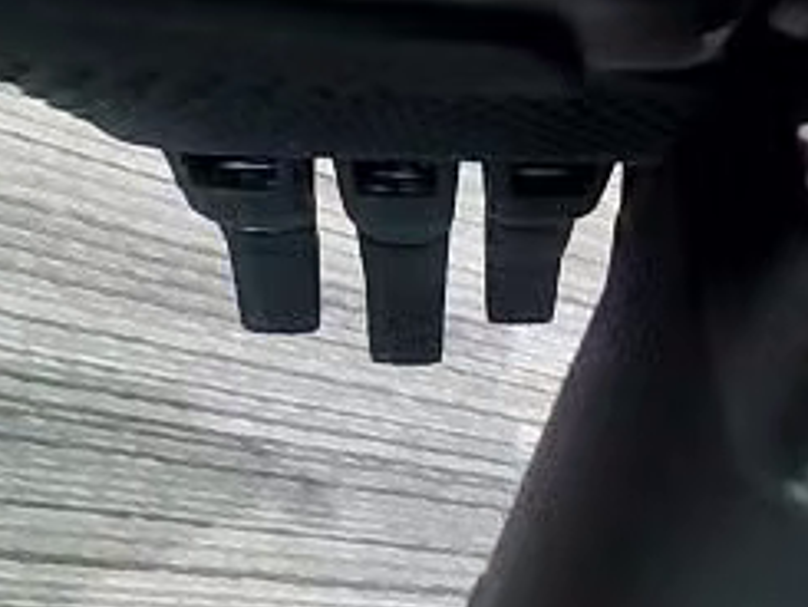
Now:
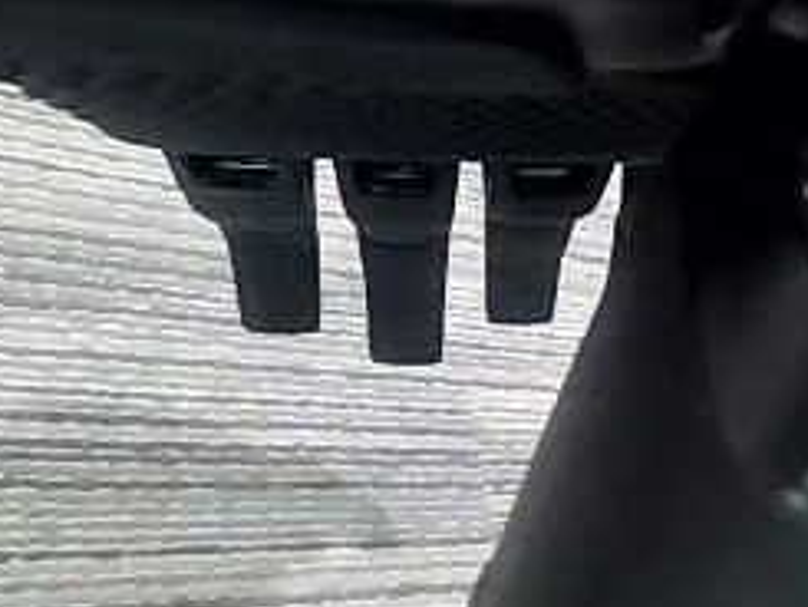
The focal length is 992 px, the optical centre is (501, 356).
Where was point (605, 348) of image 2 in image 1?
on the gripper
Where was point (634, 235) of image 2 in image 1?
on the gripper
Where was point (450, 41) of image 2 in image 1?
on the gripper
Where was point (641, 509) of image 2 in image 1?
on the gripper
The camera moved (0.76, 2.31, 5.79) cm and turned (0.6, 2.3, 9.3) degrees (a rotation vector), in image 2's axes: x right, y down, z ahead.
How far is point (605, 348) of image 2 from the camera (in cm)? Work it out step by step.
Same point in image 1: it moves with the camera, so can't triangulate
Estimated depth ≈ 6.8 cm
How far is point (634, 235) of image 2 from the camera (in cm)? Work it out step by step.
Same point in image 1: it moves with the camera, so can't triangulate
Estimated depth ≈ 7.1 cm
